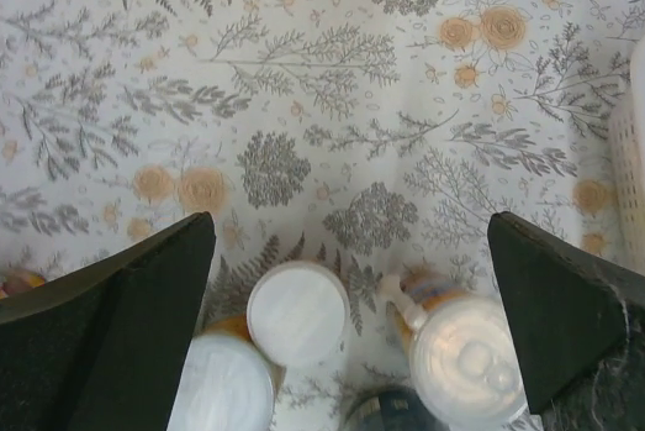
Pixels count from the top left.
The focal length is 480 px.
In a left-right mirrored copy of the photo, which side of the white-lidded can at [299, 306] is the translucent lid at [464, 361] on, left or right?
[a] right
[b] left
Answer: [b]
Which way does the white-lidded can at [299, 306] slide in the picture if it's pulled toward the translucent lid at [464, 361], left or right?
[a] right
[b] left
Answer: [a]
